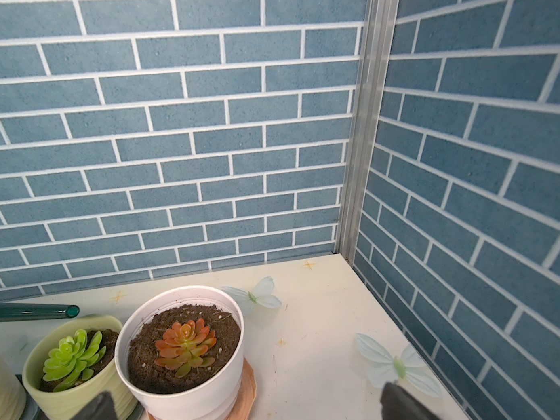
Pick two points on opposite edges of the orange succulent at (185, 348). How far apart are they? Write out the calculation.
Actual size ≈ 5.6 cm
Edge pixels: (159, 352), (214, 344)
Apparent size = sqrt((214 - 159)^2 + (352 - 344)^2) = 56 px
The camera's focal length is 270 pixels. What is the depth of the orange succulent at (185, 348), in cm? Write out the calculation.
Depth = focal length * actual size / apparent size = 270 * 5.6 / 56 = 27.0 cm
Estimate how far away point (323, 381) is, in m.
0.362
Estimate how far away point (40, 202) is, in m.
0.467
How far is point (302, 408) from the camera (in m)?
0.336
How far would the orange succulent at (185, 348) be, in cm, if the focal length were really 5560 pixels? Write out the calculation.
Depth = focal length * actual size / apparent size = 5560 * 5.6 / 56 = 556.0 cm
